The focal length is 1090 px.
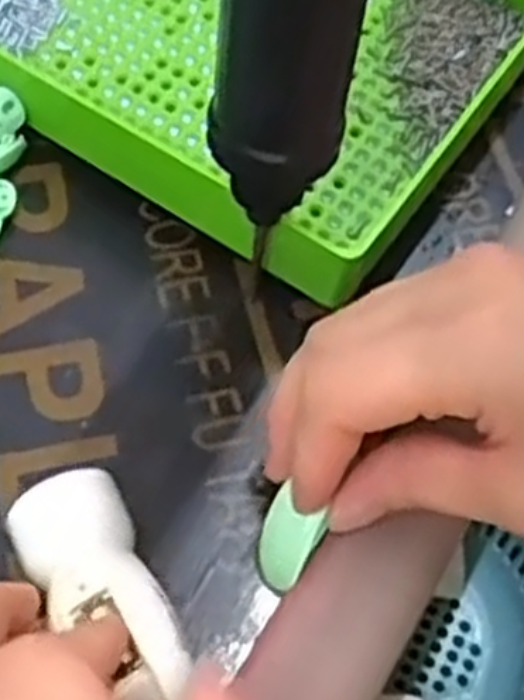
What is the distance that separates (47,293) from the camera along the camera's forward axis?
341 mm

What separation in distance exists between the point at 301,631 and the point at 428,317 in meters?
0.088

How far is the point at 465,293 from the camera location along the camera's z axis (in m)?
0.253

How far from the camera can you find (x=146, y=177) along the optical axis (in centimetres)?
34.1

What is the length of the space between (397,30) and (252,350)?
0.436 ft

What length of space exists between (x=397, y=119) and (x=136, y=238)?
0.097 metres

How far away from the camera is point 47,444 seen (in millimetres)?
317

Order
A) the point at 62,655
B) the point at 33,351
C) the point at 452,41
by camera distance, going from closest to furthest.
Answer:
the point at 62,655 < the point at 33,351 < the point at 452,41

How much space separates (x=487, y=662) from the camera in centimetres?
44.9

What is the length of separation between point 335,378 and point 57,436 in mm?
99

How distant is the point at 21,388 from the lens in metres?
0.326

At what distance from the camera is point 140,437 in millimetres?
320

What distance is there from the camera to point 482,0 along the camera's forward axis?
0.389 metres

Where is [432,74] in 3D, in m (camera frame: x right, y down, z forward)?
(0.058, -0.094, 0.374)

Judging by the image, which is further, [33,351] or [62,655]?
[33,351]

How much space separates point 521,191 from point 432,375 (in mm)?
144

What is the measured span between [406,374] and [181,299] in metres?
0.109

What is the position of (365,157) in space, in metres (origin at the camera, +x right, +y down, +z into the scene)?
(0.034, -0.064, 0.361)

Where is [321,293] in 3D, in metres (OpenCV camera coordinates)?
(0.018, -0.017, 0.332)

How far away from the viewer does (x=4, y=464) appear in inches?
12.34

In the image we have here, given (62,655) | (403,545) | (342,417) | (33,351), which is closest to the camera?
(62,655)

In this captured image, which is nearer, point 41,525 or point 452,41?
point 41,525
